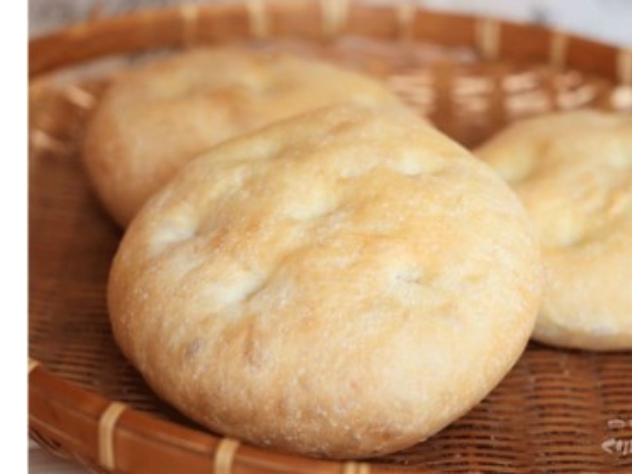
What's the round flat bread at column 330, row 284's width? 0.120 m
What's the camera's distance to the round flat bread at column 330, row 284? 0.450 m
